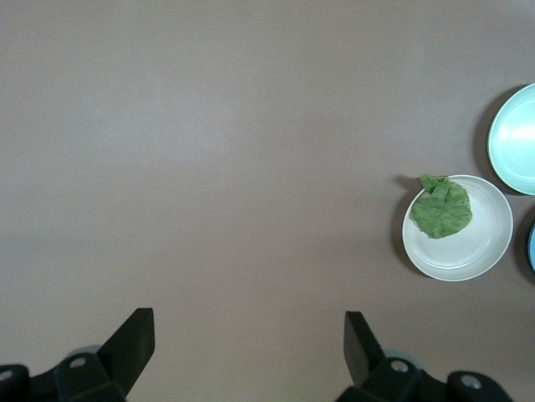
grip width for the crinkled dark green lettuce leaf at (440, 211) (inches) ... 4.3
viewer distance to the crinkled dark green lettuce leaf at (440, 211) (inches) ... 23.4
